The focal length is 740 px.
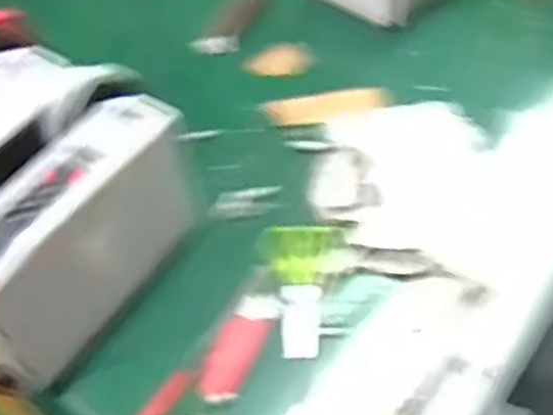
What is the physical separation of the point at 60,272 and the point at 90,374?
0.137 m

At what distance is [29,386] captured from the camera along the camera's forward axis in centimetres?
60.7

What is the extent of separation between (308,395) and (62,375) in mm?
206

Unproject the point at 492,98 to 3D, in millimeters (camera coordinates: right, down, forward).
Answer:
(286, -145, 964)

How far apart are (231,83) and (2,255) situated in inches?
16.21

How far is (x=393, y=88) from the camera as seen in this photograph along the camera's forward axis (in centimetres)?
95.7

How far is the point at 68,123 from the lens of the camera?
0.607 metres

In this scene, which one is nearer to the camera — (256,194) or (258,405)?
(258,405)

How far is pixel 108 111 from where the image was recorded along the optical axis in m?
0.613

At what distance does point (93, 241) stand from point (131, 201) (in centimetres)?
4.5

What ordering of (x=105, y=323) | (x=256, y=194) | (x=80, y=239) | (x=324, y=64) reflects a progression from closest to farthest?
(x=80, y=239)
(x=105, y=323)
(x=256, y=194)
(x=324, y=64)

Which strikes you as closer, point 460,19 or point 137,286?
point 137,286

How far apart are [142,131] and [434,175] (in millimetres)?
266

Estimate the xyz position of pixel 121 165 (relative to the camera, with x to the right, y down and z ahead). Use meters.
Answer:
(-0.123, -0.034, 0.584)

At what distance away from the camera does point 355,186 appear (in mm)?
686

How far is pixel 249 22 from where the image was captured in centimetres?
88.4

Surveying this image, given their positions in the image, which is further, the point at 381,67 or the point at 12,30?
the point at 381,67

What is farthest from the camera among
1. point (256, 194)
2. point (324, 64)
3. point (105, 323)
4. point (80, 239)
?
point (324, 64)

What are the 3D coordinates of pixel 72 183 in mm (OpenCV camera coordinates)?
(-158, -19, 573)

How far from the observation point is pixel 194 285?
0.774 meters

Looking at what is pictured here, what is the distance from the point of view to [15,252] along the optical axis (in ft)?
1.757

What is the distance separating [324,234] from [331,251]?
17 millimetres

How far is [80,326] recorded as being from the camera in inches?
25.04
